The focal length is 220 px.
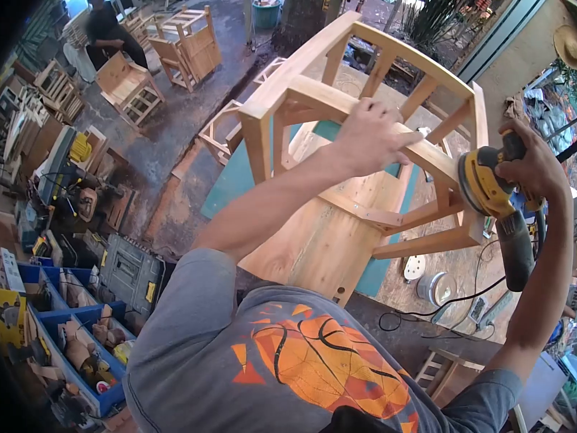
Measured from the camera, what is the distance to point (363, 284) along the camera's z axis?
71.1cm

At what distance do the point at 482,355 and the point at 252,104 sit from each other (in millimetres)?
2489

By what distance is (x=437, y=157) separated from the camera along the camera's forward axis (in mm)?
293

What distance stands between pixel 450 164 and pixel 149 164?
2.128m

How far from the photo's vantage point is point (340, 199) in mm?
675

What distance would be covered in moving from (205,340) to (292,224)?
0.527 metres

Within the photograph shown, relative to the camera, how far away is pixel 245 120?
309mm

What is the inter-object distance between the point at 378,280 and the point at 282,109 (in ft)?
2.070

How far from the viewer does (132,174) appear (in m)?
1.665

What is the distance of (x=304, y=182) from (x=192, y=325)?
0.708ft

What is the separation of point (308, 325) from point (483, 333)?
1.094 meters

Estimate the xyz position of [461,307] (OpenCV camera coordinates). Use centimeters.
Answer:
(78.1, 42.8, 72.4)

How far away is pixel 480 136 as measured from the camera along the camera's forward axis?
0.324 m

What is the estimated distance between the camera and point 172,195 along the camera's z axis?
1.681m

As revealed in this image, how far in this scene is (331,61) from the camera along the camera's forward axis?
52.7 centimetres

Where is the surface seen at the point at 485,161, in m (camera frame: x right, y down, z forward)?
(0.305, -0.086, 0.237)

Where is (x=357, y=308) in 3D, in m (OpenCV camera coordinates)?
(0.548, 0.755, 1.633)

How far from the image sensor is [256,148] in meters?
0.379
